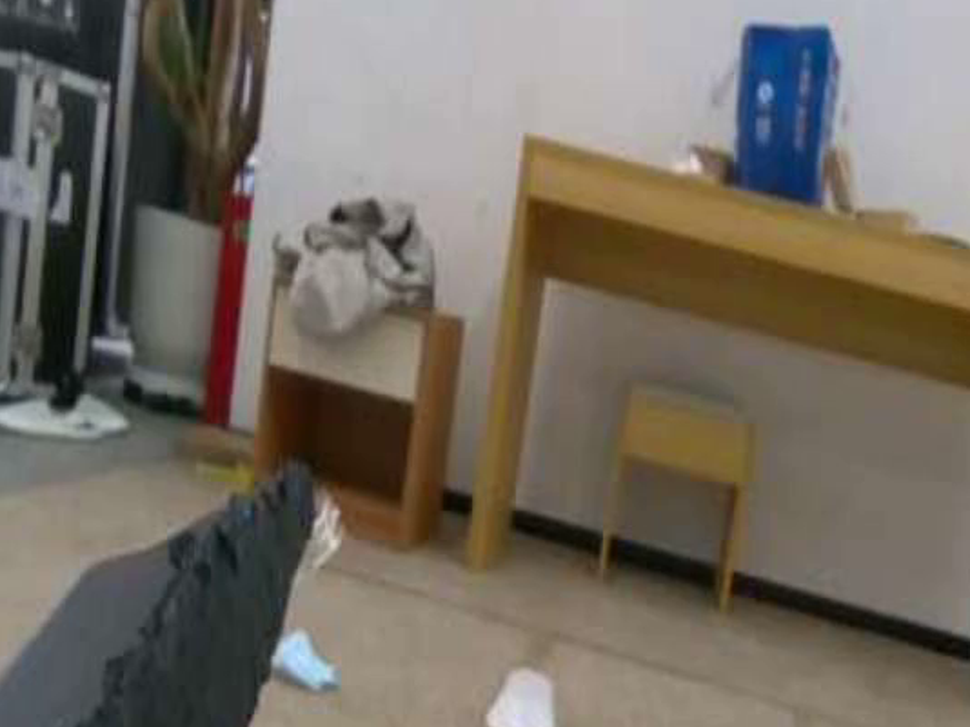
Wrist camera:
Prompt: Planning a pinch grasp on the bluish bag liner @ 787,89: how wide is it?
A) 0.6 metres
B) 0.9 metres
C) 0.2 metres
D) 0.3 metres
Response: C

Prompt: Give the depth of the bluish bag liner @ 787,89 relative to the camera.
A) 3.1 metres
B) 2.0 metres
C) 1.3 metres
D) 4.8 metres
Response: B

